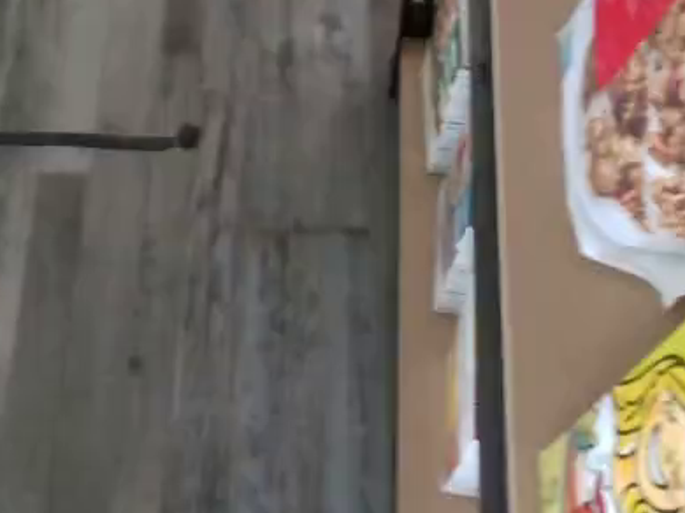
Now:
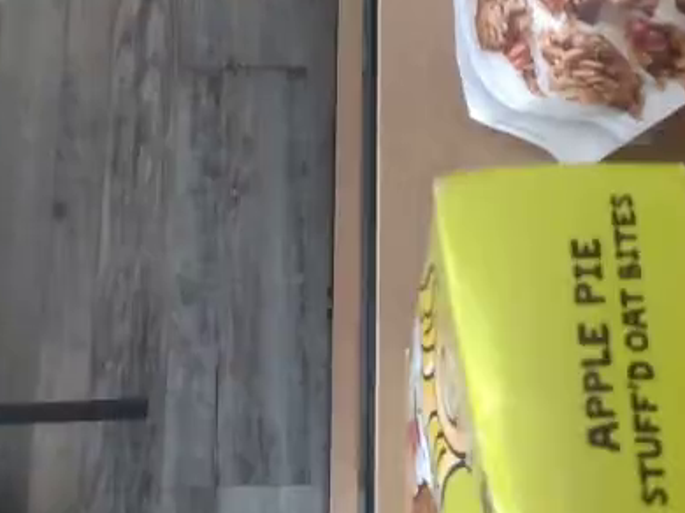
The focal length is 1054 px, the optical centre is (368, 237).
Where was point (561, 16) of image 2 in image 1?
[671, 167]
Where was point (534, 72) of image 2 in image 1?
[645, 214]
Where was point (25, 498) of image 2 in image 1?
out of view
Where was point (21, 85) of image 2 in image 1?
[103, 247]
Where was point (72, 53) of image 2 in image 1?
[151, 218]
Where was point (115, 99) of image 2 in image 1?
[189, 260]
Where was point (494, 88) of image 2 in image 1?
[606, 229]
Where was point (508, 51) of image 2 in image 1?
[621, 197]
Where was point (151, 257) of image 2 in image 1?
[221, 410]
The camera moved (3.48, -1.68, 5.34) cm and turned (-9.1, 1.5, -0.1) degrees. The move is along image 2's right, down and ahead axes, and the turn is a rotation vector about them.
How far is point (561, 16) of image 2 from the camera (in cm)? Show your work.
Same point in image 1: (671, 167)
Lens distortion: small
Without the rotation = (671, 167) rotated by (9.1, -1.5, 0.1) degrees = (648, -3)
Shift in x = 648 - 561 = 87 px
Pixels from centre = 648 - 368 = 280 px
Depth = (focal length · move right - pixels from centre · move ahead) / shift = (1054 · 3.48 - 280 · 5.34) / 87 = (3667.92 - 1495.2) / 87 = 2172.72 / 87 = 25.0 cm
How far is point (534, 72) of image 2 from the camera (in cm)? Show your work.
Same point in image 1: (645, 214)
Lens distortion: small
Without the rotation = (645, 214) rotated by (9.1, -1.5, 0.1) degrees = (620, 46)
Shift in x = 620 - 534 = 86 px
Pixels from centre = 620 - 368 = 252 px
Depth = (focal length · move right - pixels from centre · move ahead) / shift = (1054 · 3.48 - 252 · 5.34) / 86 = (3667.92 - 1345.68) / 86 = 2322.24 / 86 = 27.0 cm
